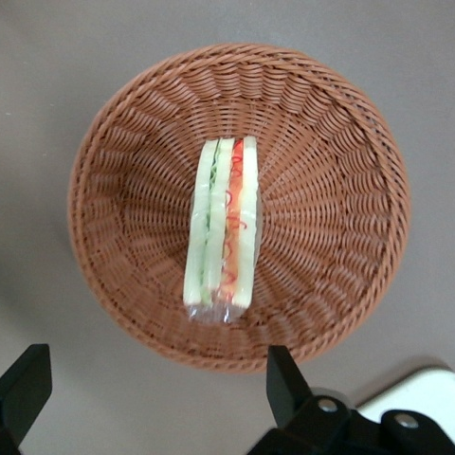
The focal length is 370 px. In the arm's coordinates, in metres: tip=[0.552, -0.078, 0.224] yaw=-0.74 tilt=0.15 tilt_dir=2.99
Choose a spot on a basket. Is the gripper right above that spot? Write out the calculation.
Basket: pixel (120, 190)
Spot straight below the gripper: (189, 269)
Gap right in the picture: about -0.080 m
Gap up in the picture: about 0.042 m
Picture right, in the arm's axes = (cos(yaw), sin(yaw)) = (cos(-0.74), sin(-0.74)) = (0.738, -0.674)
Picture up, in the arm's axes = (-sin(yaw), cos(yaw)) = (0.674, 0.738)
Move = gap right * picture right + gap up * picture up = -0.080 * (0.738, -0.674) + 0.042 * (0.674, 0.738) = (-0.031, 0.085) m
Goal = tip + move = (0.552, -0.078) + (-0.031, 0.085) = (0.521, 0.007) m
Distance to move = sqrt((-0.031)^2 + 0.085^2) = 0.090 m
Lined up (within 0.02 m)? 0.090 >= 0.02, so no
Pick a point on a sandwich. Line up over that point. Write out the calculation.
Sandwich: pixel (223, 227)
Spot straight below the gripper: (189, 269)
Gap right in the picture: about 0.024 m
Gap up in the picture: about 0.026 m
Picture right, in the arm's axes = (cos(yaw), sin(yaw)) = (cos(-0.74), sin(-0.74)) = (0.738, -0.674)
Picture up, in the arm's axes = (-sin(yaw), cos(yaw)) = (0.674, 0.738)
Move = gap right * picture right + gap up * picture up = 0.024 * (0.738, -0.674) + 0.026 * (0.674, 0.738) = (0.035, 0.003) m
Goal = tip + move = (0.552, -0.078) + (0.035, 0.003) = (0.587, -0.075) m
Distance to move = sqrt(0.035^2 + 0.003^2) = 0.035 m
Lined up before moving (within 0.02 m)? 0.035 >= 0.02, so no
